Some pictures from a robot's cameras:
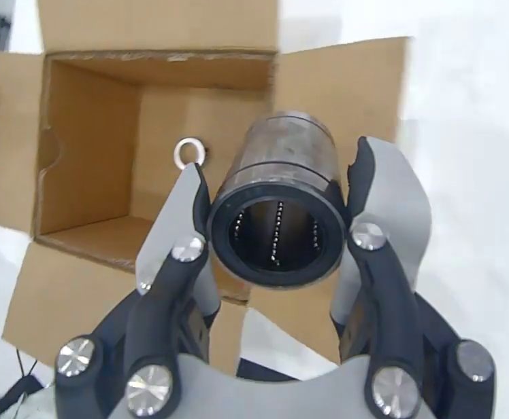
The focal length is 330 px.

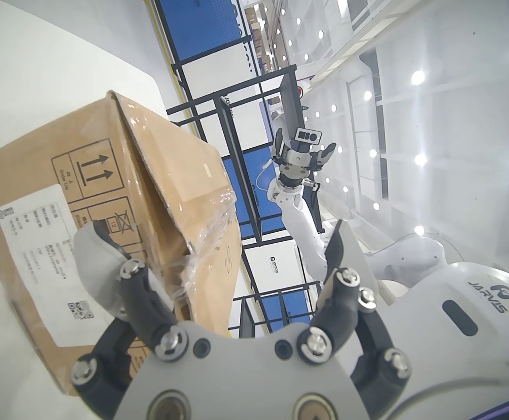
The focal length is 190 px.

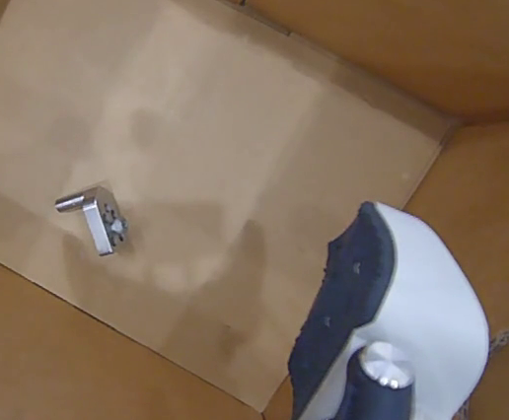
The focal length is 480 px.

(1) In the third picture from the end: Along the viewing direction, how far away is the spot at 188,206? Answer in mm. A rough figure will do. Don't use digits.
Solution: One hundred ten millimetres
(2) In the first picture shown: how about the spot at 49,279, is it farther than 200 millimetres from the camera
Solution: Yes
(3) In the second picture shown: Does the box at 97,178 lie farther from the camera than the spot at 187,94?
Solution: No
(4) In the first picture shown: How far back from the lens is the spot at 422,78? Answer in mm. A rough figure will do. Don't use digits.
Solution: Three hundred fifty-seven millimetres
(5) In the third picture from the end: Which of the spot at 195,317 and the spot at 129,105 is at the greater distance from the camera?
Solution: The spot at 129,105
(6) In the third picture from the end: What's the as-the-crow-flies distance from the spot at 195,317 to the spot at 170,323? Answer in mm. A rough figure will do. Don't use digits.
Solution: Fourteen millimetres
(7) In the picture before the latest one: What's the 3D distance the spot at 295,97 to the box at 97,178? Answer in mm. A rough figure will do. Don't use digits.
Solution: Eight hundred eighty millimetres
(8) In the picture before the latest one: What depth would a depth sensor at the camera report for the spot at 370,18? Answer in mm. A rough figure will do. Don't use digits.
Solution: Three thousand one hundred eighty-six millimetres
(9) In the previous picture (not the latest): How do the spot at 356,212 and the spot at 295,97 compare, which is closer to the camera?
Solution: The spot at 295,97
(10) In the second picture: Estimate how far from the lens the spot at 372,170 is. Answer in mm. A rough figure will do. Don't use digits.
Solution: Four thousand seven hundred eighteen millimetres
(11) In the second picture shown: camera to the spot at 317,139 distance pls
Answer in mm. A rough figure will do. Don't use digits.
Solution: Four hundred ninety-nine millimetres
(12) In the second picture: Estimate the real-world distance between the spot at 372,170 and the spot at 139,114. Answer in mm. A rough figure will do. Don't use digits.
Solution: Five thousand five hundred nineteen millimetres
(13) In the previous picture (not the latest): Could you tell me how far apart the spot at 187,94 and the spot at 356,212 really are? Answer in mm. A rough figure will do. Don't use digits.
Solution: Four thousand seven hundred seventy-nine millimetres
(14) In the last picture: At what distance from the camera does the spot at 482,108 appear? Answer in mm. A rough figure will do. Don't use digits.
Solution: Two hundred seventy-eight millimetres
